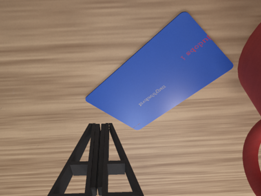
Question: Which one's nearer, point 190,137 or the card at 161,74?
A: the card at 161,74 B: point 190,137
Answer: A

Question: What distance is point 119,54 from the camera at?
A: 136 mm B: 300 mm
Answer: A

Question: Does the camera see point 248,4 from a shorter distance than point 58,126?
A: Yes B: No
Answer: A

Question: Given 61 mm, is point 62,11 nearer the camera than that?
A: No B: Yes
Answer: A

Question: Estimate depth: point 240,109.
A: 179 mm B: 107 mm C: 64 mm
Answer: A

